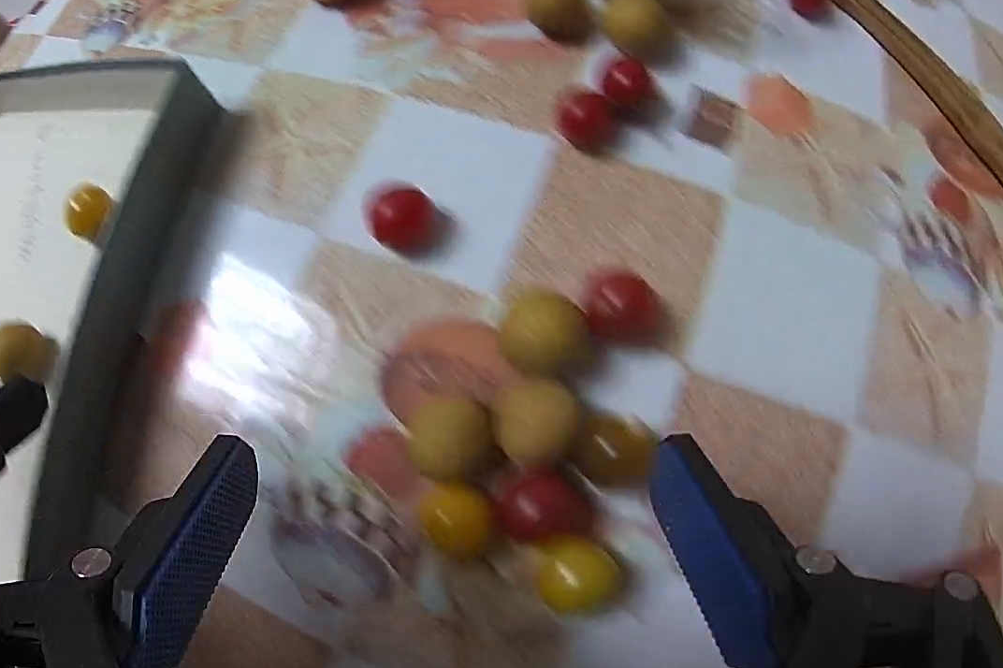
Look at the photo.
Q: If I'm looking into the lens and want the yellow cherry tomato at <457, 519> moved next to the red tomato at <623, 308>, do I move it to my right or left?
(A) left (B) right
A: (A)
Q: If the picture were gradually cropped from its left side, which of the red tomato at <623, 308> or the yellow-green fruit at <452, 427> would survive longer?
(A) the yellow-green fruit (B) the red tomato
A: (B)
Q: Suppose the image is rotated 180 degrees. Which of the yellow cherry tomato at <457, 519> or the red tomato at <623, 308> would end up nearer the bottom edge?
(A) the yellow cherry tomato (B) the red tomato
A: (B)
